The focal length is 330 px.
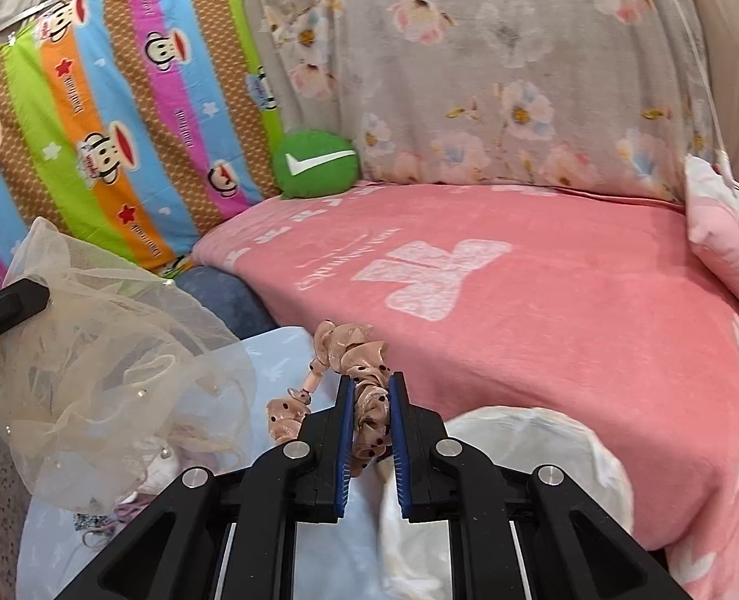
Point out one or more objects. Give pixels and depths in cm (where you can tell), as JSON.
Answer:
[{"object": "white bag", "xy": [530, 454], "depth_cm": 33.3}, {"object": "pink blanket", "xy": [530, 296], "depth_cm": 45.2}, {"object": "peach dotted scrunchie", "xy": [352, 357]}]

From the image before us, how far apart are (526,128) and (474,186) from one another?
25.9cm

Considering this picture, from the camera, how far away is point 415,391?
0.48 meters

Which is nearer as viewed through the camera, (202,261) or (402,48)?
(402,48)

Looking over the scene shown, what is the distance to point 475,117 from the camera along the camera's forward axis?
82.2 cm

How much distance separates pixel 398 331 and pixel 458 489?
0.40m

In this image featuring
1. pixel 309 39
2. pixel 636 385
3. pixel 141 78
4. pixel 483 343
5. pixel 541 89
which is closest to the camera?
pixel 636 385

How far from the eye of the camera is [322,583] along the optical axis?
8.50 inches

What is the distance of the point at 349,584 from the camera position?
213mm

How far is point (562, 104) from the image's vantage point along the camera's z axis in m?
0.62

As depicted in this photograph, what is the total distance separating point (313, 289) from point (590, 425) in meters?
0.50

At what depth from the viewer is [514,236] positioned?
61.3 centimetres

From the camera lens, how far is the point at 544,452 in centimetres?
32.0

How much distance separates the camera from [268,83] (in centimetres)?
109.5

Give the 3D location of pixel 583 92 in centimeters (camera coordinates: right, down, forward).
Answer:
(52.2, -51.4, 56.0)

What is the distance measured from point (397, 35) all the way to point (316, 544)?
1.19 metres

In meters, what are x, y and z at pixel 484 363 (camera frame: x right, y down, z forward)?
(0.139, 0.077, 0.377)

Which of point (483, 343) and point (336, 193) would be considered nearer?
point (483, 343)
